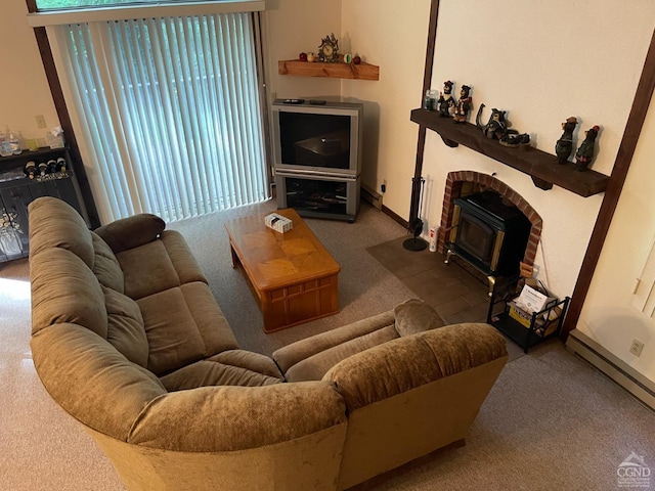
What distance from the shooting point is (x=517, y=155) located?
3.03 metres

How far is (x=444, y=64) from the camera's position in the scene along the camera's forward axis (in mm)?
3686

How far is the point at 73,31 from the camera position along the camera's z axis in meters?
3.73

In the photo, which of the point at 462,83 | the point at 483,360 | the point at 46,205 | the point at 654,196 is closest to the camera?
the point at 483,360

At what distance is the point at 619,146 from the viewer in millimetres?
2580

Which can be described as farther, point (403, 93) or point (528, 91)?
point (403, 93)

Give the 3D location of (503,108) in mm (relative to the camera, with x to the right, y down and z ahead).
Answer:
(1212, -943, 3277)

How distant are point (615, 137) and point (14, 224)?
4480mm

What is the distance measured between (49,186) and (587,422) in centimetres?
431

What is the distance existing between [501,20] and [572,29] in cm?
55

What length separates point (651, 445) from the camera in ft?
8.46

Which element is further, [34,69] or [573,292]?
[34,69]

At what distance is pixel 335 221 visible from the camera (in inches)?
190

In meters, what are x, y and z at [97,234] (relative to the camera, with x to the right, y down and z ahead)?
(-1.61, -0.08, 3.33)

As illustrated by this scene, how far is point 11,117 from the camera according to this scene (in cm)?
388

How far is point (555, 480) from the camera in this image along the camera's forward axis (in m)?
2.42

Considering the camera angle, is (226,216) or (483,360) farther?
(226,216)

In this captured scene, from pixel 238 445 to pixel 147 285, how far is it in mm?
1781

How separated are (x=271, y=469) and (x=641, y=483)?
1942 millimetres

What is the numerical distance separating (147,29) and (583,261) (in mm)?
3752

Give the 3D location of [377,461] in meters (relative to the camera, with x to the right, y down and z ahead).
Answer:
(0.23, 1.00, 2.19)

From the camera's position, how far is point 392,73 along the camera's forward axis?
14.1 ft

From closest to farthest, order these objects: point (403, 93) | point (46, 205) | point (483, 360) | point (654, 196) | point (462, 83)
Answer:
point (483, 360)
point (654, 196)
point (46, 205)
point (462, 83)
point (403, 93)
